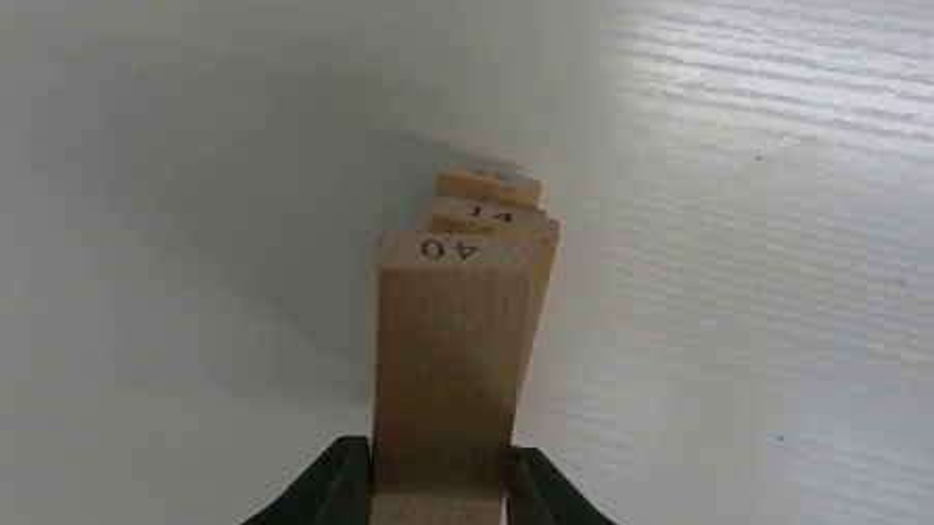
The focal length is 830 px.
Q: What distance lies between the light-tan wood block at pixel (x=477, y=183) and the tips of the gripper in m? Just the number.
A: 0.075
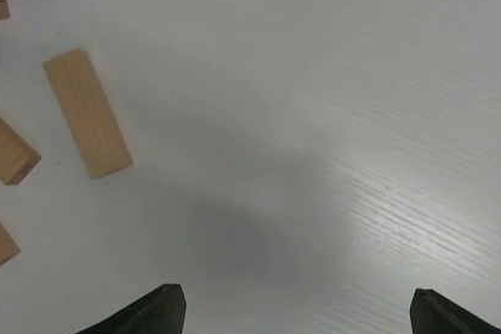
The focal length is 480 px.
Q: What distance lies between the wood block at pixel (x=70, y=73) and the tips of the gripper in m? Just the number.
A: 0.229
